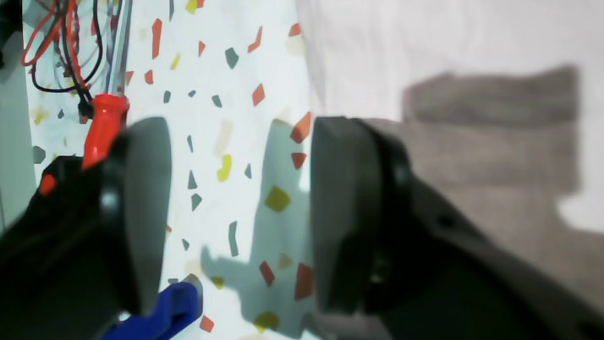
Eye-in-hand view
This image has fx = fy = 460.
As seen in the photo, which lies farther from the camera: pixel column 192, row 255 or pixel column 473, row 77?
Pixel column 192, row 255.
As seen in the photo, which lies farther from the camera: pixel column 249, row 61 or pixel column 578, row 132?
Pixel column 249, row 61.
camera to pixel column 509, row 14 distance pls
About 5.2 in.
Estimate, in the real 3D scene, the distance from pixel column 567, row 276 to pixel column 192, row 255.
About 5.9 in.
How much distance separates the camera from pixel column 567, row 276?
About 4.7 in.
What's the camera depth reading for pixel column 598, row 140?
About 4.6 in.
